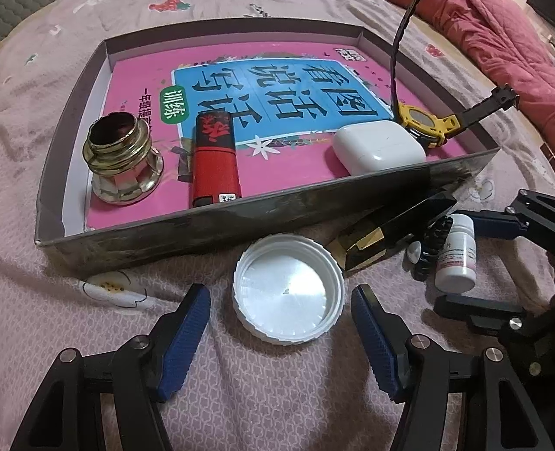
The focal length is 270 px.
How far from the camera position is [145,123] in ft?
0.378

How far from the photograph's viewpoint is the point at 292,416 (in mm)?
91

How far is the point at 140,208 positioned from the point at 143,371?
84mm

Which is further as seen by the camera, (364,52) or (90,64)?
(364,52)

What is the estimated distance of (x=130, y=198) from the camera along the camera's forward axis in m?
0.120

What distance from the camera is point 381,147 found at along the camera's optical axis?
13.8 cm

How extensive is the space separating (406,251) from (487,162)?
0.397 ft

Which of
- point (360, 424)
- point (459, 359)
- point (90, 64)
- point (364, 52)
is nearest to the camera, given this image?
point (459, 359)

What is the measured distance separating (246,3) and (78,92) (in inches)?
13.83

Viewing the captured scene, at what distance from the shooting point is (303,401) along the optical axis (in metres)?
0.095

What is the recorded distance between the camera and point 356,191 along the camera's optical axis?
121mm

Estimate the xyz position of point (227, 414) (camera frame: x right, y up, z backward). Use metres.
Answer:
(-0.021, -0.077, -0.087)

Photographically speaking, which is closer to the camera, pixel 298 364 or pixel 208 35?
pixel 298 364

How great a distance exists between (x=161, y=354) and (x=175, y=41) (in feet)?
0.889

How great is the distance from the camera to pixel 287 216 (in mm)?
119

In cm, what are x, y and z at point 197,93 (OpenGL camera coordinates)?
(-6.1, 9.9, -17.7)

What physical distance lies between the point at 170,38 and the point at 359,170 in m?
0.228

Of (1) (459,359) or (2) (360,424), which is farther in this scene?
(2) (360,424)

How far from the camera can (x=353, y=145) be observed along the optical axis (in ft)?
0.461

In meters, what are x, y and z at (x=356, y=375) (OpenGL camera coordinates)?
(0.036, -0.069, -0.106)

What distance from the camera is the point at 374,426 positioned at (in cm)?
9.1

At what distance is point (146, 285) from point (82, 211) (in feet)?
0.197

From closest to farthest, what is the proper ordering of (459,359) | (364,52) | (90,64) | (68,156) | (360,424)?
(459,359) < (360,424) < (68,156) < (90,64) < (364,52)
